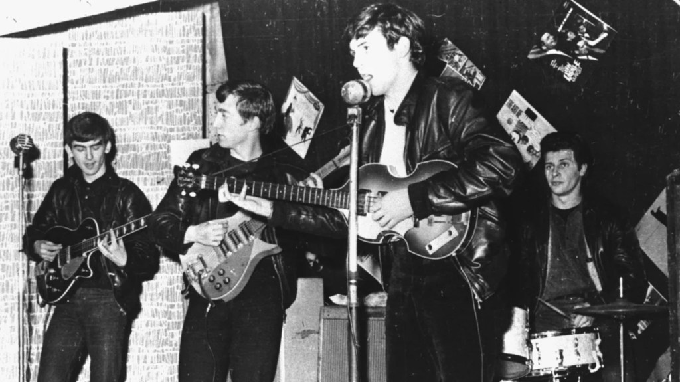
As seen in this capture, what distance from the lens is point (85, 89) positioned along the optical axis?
482 cm

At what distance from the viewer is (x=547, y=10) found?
479 cm

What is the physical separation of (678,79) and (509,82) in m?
0.94

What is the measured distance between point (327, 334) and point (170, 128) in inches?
58.4

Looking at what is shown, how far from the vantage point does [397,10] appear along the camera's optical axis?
4.13 meters

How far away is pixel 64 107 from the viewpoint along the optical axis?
4.82 meters

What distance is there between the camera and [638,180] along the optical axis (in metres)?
4.79

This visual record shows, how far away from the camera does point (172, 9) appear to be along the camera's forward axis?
4852 mm

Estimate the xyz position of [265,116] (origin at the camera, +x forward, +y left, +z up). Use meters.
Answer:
(4.54, 0.40, 0.40)

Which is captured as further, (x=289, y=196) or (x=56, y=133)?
(x=56, y=133)

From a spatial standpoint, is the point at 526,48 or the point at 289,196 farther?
the point at 526,48

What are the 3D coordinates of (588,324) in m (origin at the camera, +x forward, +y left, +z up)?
(4.73, -1.39, -0.74)

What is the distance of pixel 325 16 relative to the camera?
15.8 feet

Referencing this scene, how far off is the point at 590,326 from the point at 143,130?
269 centimetres

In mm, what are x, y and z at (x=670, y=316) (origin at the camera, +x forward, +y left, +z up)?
(3031, -1181, -449)

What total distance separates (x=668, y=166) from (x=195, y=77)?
270cm

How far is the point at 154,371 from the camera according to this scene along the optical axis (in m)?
4.62

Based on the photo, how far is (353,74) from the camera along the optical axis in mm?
4805

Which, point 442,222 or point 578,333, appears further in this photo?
point 578,333

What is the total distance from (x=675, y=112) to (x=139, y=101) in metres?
3.02

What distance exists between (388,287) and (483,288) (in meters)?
0.61
